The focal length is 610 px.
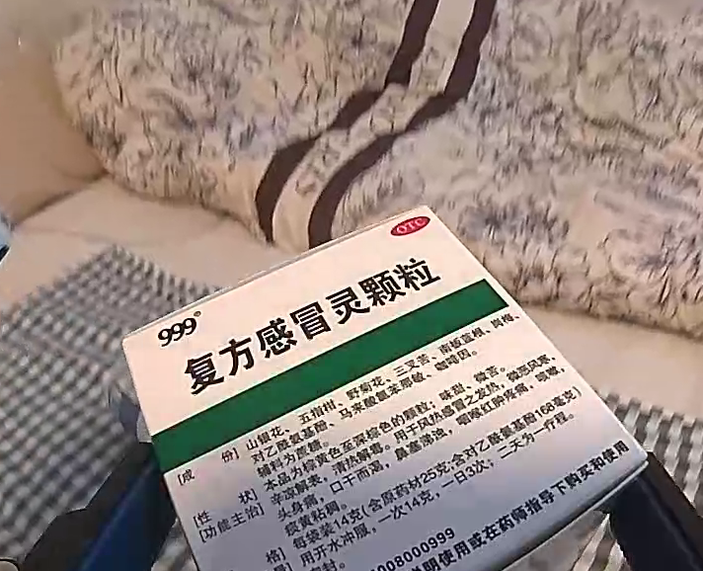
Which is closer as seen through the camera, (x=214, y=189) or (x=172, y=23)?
(x=214, y=189)

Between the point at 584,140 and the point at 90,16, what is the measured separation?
0.871 metres

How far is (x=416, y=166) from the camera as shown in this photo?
2.343 ft

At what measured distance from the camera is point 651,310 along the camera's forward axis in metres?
0.512

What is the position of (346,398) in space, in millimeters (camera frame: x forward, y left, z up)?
(106, 1, -20)

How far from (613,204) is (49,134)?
2.880ft

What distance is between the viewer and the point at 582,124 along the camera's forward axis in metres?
0.757

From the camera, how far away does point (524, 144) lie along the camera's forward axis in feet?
2.524

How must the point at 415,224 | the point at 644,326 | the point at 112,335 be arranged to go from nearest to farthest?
the point at 415,224
the point at 644,326
the point at 112,335

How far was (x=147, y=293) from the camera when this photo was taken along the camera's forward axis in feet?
2.133

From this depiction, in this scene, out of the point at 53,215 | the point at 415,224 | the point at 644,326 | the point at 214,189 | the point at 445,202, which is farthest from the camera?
the point at 53,215

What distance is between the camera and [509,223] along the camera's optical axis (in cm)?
59.9

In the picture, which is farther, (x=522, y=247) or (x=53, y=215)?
(x=53, y=215)

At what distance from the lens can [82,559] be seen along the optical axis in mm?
79

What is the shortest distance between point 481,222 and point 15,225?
28.12 inches

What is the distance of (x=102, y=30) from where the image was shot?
925 mm

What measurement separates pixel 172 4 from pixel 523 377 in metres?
1.033

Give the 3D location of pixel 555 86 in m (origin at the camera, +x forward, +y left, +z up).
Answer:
(0.832, -0.298, 0.295)

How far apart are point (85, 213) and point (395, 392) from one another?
2.899ft

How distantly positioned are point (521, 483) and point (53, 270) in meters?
0.759

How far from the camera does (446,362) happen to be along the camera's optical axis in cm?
10.8

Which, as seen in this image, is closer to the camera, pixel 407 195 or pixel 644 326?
pixel 644 326

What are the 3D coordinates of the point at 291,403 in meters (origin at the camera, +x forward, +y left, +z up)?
(0.107, 0.011, -0.021)
